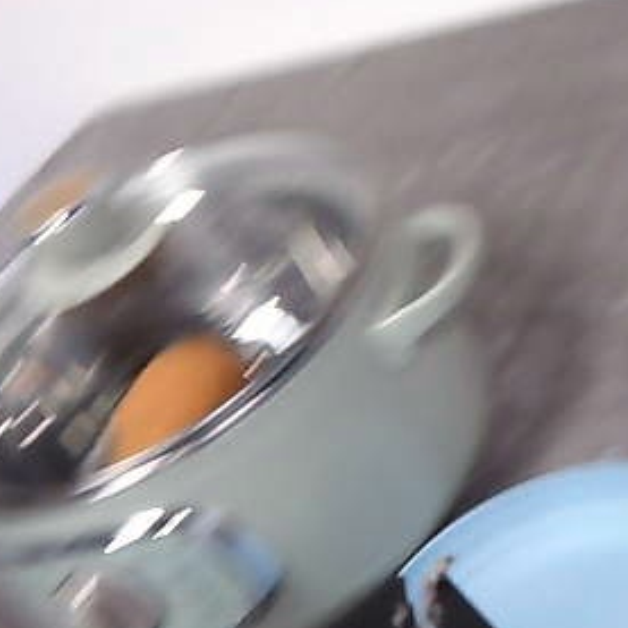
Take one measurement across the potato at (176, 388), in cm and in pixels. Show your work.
Actual span: about 7.0 cm
Edge pixels: (107, 441), (232, 347)
Span in the image = sqrt((232 - 107)^2 + (441 - 347)^2) = 156 px
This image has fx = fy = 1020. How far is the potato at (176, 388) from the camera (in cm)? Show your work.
Distance from the camera = focal length * actual span / span in the image = 1020 * 7.0 / 156 = 45.8 cm
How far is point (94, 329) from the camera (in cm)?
52.6
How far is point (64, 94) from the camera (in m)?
1.099
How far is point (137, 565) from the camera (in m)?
0.382
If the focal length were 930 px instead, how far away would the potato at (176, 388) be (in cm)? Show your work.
Distance from the camera = focal length * actual span / span in the image = 930 * 7.0 / 156 = 41.7 cm
